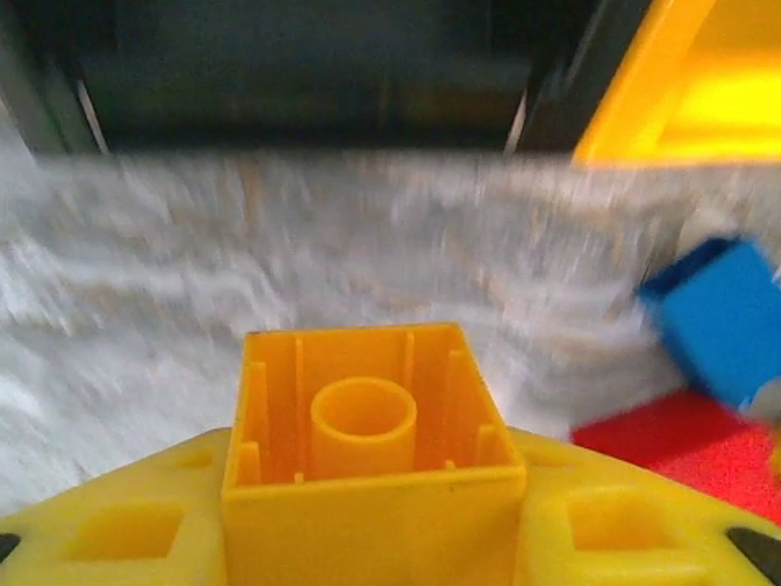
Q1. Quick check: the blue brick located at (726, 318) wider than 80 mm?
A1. No

